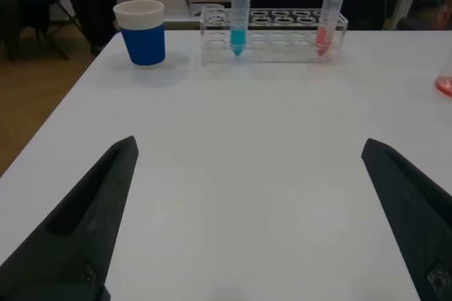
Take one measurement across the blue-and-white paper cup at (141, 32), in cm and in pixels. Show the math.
True size ≈ 6.3 cm
Endpoints: (122, 33), (163, 32)
Apparent size = sqrt((163 - 122)^2 + (33 - 32)^2) = 41 px
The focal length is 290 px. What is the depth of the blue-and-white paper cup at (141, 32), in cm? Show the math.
Depth = focal length * true size / apparent size = 290 * 6.3 / 41 = 44.6 cm
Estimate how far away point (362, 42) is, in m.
0.571
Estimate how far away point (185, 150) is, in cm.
33.3
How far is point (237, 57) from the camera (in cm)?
49.9
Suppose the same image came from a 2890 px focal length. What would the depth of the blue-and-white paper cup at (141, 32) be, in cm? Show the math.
Depth = focal length * true size / apparent size = 2890 * 6.3 / 41 = 444.1 cm
